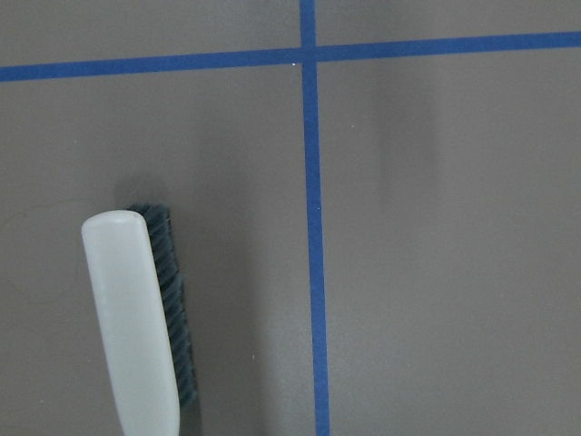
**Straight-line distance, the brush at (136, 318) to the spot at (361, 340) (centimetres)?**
15.0 centimeters.

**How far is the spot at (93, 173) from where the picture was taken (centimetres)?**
29.1 centimeters.

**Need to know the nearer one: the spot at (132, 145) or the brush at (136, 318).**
The brush at (136, 318).

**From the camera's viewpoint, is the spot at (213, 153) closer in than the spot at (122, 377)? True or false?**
False.

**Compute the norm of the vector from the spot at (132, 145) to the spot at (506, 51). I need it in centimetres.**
25.6 centimeters.

